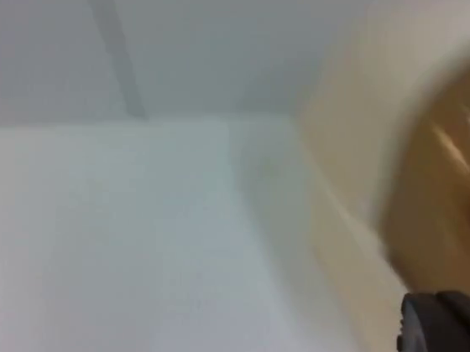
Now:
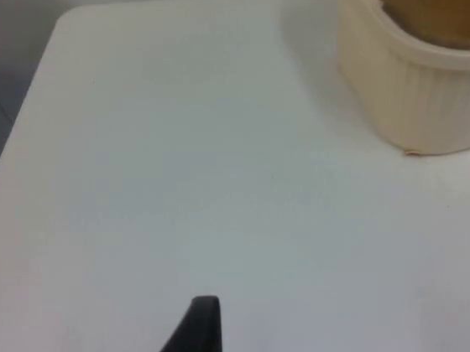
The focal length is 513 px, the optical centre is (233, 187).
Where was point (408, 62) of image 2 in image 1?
hidden
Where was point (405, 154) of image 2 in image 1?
out of view
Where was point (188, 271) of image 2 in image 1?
out of view
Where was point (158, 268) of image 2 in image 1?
out of view
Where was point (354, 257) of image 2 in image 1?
out of view
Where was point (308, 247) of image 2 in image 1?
out of view
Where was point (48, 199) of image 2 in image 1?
out of view
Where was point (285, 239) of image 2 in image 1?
out of view
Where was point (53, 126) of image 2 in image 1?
out of view
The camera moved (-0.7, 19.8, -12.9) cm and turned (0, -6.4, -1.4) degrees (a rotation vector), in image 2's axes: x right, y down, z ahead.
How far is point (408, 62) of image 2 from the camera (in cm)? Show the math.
Match in image 1: hidden, so can't triangulate
Depth by eye ≈ 43.5 cm
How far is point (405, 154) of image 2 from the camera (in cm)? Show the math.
Match in image 1: out of view, so can't triangulate
Depth by eye ≈ 50.6 cm
